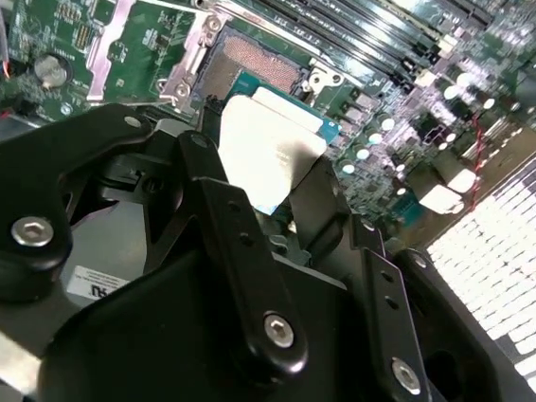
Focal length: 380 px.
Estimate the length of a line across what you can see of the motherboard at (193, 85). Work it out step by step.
True size ≈ 33.4 cm
Edge pixels: (5, 85), (529, 85)
Size in the image = 529 − 5 = 524 px
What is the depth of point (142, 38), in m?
0.225
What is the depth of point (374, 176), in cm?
27.5
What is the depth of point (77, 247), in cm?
20.1
